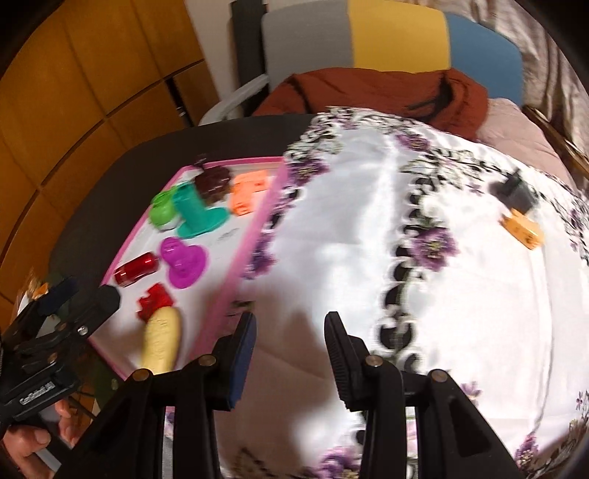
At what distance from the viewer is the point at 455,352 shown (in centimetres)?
13.8

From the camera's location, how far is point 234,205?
9.97 inches

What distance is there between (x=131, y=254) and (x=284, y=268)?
225 millimetres

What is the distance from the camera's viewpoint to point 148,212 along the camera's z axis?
0.283 m

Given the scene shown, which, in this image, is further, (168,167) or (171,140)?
(171,140)

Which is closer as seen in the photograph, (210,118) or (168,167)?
(168,167)

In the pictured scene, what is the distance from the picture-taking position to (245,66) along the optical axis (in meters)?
0.795

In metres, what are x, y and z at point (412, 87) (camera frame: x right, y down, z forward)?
(0.372, -0.511, 0.460)

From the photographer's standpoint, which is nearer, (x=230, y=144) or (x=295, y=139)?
(x=295, y=139)

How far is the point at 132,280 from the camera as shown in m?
0.236

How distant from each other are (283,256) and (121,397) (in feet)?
0.612

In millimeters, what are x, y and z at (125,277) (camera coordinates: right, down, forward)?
(-207, 25, 230)

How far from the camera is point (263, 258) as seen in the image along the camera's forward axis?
8.82 inches

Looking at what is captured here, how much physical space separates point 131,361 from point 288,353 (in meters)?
0.177

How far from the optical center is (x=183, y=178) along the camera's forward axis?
0.332 m

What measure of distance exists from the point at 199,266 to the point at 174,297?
0.045 meters

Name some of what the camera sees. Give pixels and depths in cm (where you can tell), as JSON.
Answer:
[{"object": "pink-rimmed white tray", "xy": [253, 235], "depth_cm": 22.0}, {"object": "small orange block", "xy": [522, 230]}, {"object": "flowered white cloth", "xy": [423, 258], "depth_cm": 18.9}]

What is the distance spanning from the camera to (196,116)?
101.6cm
